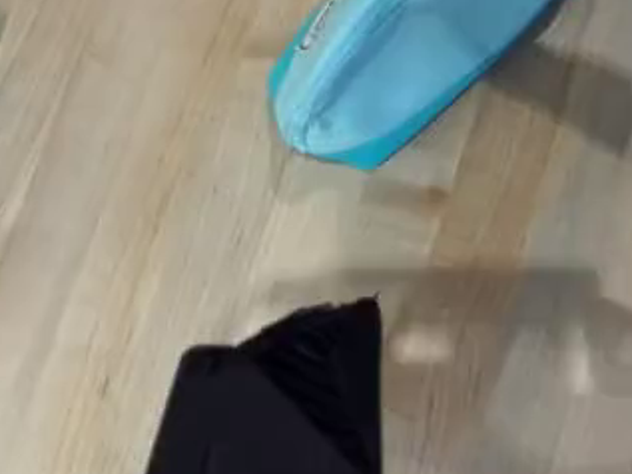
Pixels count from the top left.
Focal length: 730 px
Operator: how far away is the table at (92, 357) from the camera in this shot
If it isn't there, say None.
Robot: 40.5 centimeters
